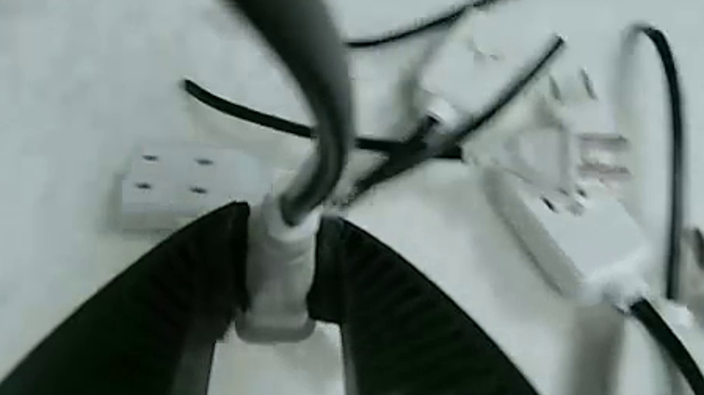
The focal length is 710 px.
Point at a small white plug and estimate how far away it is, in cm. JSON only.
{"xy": [283, 248], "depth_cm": 12.1}
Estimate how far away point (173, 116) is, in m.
0.306
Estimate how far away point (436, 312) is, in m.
0.104
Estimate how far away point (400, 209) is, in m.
0.269
